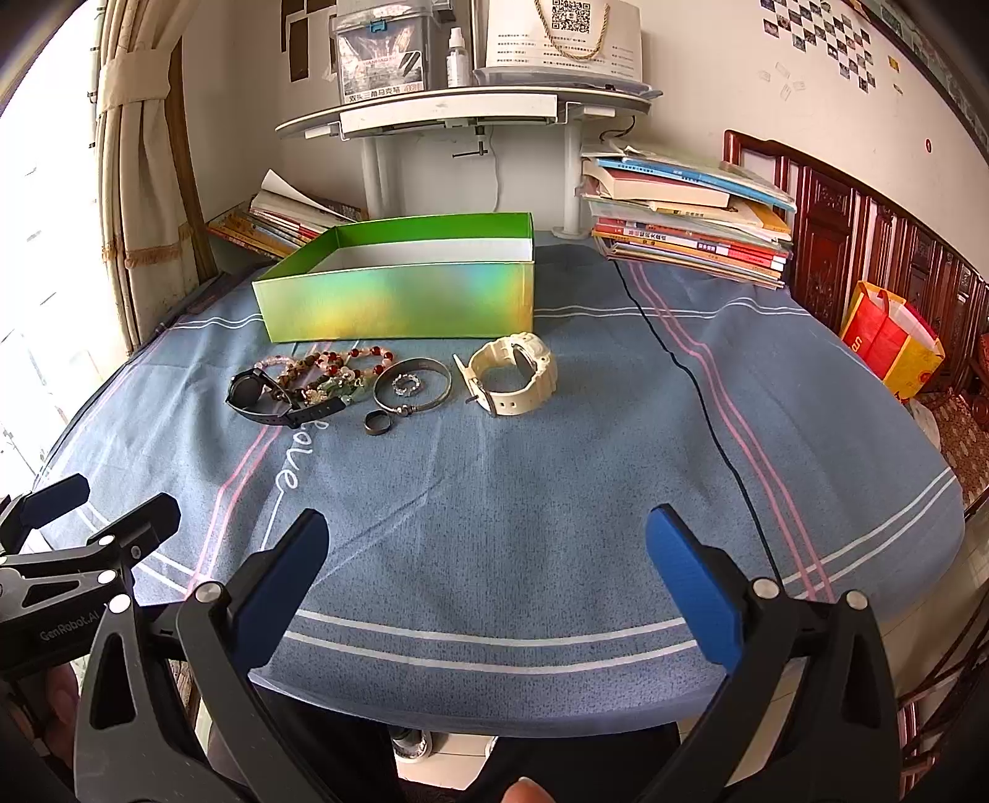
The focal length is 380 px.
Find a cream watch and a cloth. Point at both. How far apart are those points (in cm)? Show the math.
Cream watch: at (523, 349), depth ≈ 26.3 cm
Cloth: at (489, 589), depth ≈ 16.5 cm
Gap in the image plane ≈ 12.8 cm
Depth gap = 26.3 − 16.5 = 9.8 cm
Distance = √(gap in the image plane² + depth gap²) = √(12.8² + 9.8²) = 16.1 cm
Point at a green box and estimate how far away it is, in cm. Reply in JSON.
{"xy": [434, 274], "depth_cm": 29.8}
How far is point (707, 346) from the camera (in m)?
0.316
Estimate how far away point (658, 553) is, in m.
0.096
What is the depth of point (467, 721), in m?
0.115
